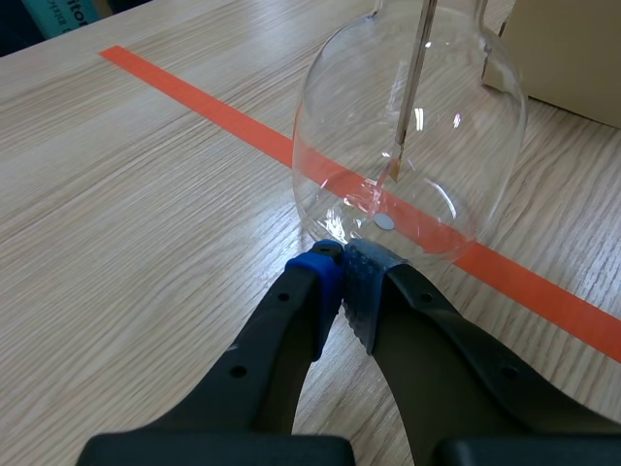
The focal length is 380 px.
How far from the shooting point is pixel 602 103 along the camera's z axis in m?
0.240

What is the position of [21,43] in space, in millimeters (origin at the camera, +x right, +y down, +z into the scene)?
(-279, -190, 362)

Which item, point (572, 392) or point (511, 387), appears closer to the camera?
point (511, 387)

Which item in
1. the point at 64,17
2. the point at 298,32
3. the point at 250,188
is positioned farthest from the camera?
the point at 64,17

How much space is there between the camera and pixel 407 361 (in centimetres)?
9.3

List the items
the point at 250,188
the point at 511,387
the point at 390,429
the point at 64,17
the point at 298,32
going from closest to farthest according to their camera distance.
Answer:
the point at 511,387, the point at 390,429, the point at 250,188, the point at 298,32, the point at 64,17

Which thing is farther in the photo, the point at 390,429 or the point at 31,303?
the point at 31,303

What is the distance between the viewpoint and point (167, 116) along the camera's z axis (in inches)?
10.42

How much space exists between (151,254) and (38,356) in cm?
6.4

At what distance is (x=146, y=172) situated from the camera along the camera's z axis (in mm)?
230

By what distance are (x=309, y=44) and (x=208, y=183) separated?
0.589 feet

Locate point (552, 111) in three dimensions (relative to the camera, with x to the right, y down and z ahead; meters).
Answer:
(0.162, -0.089, 0.256)

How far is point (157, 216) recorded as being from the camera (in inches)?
8.16

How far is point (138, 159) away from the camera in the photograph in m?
0.237

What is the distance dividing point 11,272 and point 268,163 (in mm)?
145

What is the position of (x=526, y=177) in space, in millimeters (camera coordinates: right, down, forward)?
(122, -37, 218)

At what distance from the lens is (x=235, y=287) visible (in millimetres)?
178

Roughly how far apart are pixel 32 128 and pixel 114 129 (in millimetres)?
60

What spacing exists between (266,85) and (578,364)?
257mm

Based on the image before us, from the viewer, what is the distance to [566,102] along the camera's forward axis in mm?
253

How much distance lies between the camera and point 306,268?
0.108 meters

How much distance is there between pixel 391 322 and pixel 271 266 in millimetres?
95

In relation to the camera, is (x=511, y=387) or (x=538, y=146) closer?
(x=511, y=387)
